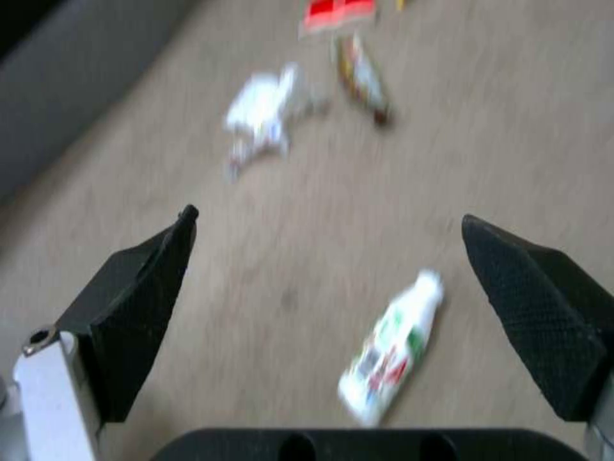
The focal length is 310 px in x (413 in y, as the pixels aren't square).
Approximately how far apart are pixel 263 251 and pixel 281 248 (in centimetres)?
2.5

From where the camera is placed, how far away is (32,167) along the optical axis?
720mm

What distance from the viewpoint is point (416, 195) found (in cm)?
38.0

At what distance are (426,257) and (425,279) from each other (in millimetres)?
44

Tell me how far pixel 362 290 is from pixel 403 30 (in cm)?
35.7

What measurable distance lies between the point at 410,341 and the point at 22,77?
2.726 ft

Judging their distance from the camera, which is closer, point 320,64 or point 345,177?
point 345,177

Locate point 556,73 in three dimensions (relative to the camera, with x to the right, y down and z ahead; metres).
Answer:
(0.314, -0.150, 0.392)

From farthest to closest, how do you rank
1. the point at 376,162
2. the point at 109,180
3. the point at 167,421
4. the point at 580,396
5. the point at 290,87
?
1. the point at 109,180
2. the point at 290,87
3. the point at 376,162
4. the point at 167,421
5. the point at 580,396

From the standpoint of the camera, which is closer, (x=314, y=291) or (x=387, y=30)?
(x=314, y=291)

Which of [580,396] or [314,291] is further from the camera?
[314,291]

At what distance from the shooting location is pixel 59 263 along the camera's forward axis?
546 millimetres

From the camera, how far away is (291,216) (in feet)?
1.40

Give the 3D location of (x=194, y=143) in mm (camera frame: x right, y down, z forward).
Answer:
(-208, -120, 569)

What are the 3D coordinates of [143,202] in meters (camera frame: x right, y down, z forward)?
(-0.287, -0.038, 0.543)

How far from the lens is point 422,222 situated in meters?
0.36

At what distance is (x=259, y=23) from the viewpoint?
671 millimetres

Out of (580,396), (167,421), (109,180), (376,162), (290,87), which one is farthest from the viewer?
(109,180)

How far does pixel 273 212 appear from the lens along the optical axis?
0.44 metres

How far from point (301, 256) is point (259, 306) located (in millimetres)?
68

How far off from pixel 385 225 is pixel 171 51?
2.131 feet

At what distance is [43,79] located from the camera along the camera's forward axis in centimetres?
66.5

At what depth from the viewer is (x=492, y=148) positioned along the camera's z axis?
1.232 feet
